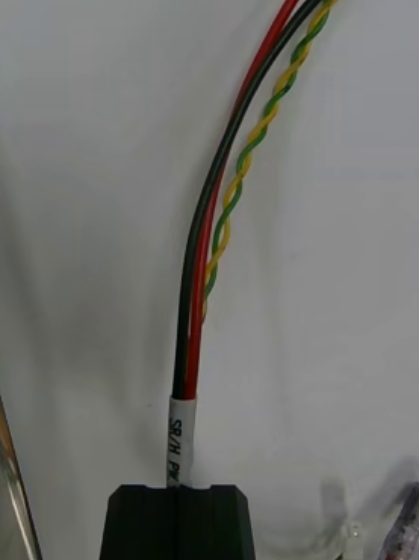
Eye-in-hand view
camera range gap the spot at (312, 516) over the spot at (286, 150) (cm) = 3.6
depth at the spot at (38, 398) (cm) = 12.7
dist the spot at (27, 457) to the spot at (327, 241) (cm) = 7.9
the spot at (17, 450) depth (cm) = 13.1
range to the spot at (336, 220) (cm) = 11.6
